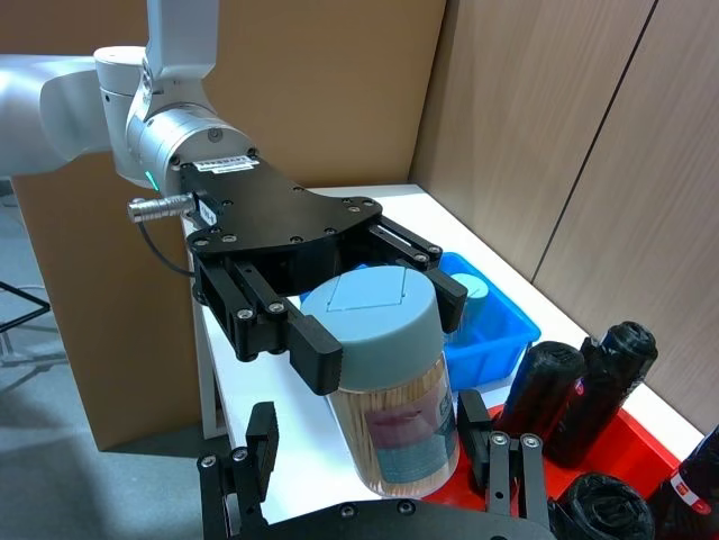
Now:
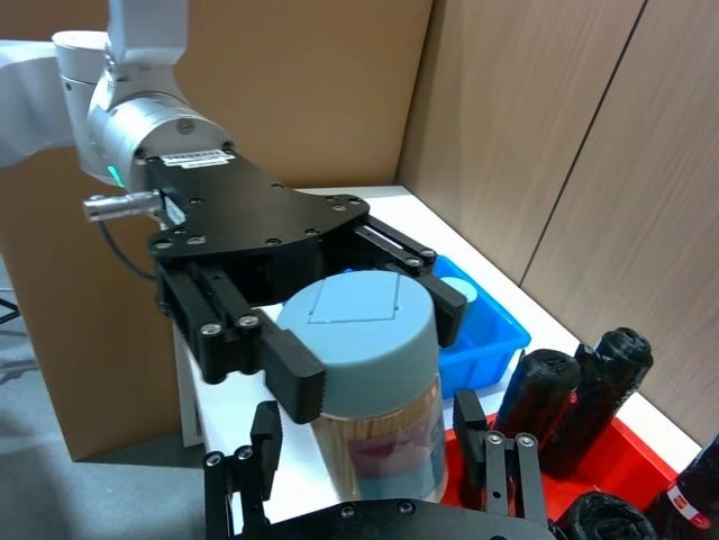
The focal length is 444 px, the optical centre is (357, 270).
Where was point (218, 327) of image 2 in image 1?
[251, 313]
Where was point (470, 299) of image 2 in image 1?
[480, 295]
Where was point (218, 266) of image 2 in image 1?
[248, 260]
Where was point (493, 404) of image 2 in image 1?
[502, 395]
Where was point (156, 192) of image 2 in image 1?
[190, 196]
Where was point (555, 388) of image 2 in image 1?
[560, 378]
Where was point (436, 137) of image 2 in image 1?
[449, 137]
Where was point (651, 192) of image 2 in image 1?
[660, 190]
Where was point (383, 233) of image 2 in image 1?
[394, 231]
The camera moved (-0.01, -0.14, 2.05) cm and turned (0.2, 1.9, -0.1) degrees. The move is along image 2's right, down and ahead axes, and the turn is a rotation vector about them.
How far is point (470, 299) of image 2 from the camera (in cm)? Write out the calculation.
Same point in image 1: (480, 295)
Lens distortion: small
With the camera's turn undone = (480, 295) rotated by (-0.2, -1.9, 0.1) degrees = (464, 297)
Shift in x = 464 - 470 = -6 px, too small to triangulate
Estimated depth ≈ 50.3 cm
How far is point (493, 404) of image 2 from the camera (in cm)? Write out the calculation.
Same point in image 1: (502, 395)
Lens distortion: small
With the camera's turn undone = (502, 395) rotated by (-0.2, -1.9, 0.1) degrees = (486, 396)
Shift in y = 396 - 404 = -8 px, too small to triangulate
Estimated depth ≈ 48.8 cm
